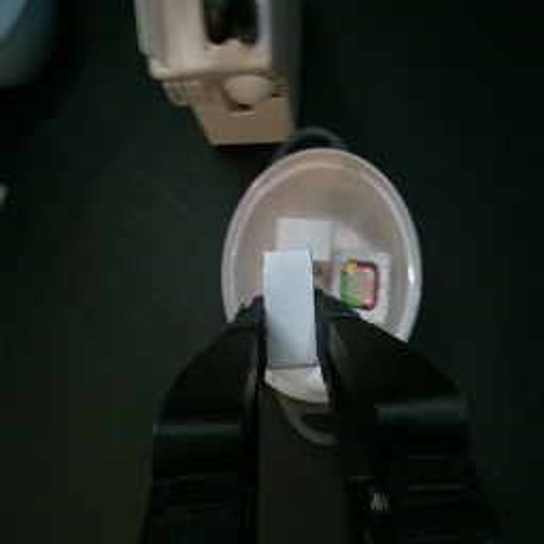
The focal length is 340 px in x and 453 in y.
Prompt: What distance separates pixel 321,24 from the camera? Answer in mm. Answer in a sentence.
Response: It's roughly 358 millimetres from the lens.

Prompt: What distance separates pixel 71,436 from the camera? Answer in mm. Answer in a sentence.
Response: It's roughly 318 millimetres from the lens.

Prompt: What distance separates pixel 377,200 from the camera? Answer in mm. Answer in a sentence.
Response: It's roughly 251 millimetres from the lens.

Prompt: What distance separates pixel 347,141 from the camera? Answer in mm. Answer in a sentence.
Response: It's roughly 326 millimetres from the lens.

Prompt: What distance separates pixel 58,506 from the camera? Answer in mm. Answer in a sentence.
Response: It's roughly 307 millimetres from the lens.

